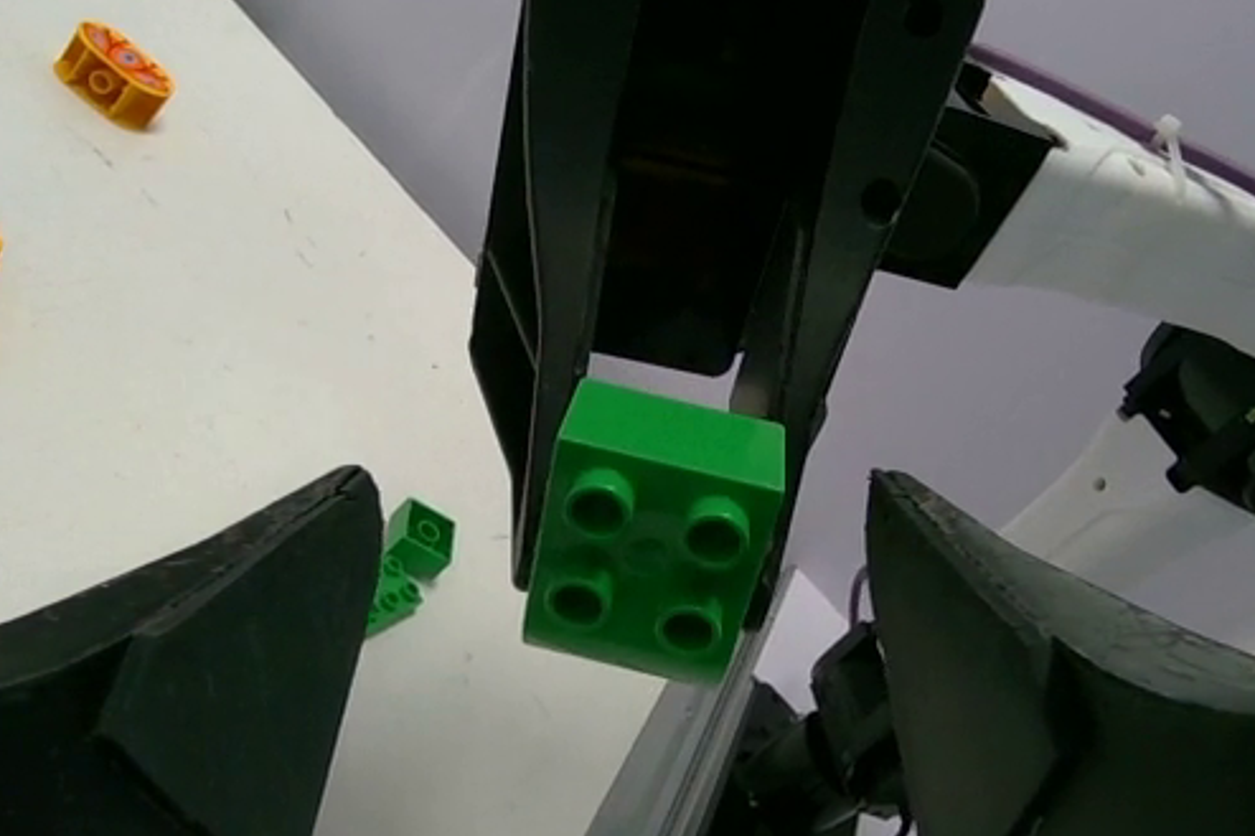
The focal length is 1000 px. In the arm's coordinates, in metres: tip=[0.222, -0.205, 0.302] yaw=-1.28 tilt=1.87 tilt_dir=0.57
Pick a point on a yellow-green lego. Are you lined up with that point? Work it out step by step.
Yellow-green lego: pixel (664, 484)
Spot straight below the gripper: (618, 489)
Offset right in the picture ≈ -0.001 m
Offset up in the picture ≈ -0.011 m
Picture right, in the arm's axes = (cos(yaw), sin(yaw)) = (cos(-1.28), sin(-1.28)) = (0.287, -0.958)
Picture up, in the arm's axes = (-sin(yaw), cos(yaw)) = (0.958, 0.287)
Move = offset right × picture right + offset up × picture up = -0.001 × (0.287, -0.958) + (-0.011) × (0.958, 0.287) = (-0.011, -0.002) m
Target = tip + move = (0.222, -0.205) + (-0.011, -0.002) = (0.211, -0.207) m
Length of the move = √((-0.011)² + (-0.002)²) = 0.011 m
Lined up (within 0.02 m)? 0.011 < 0.02, so yes
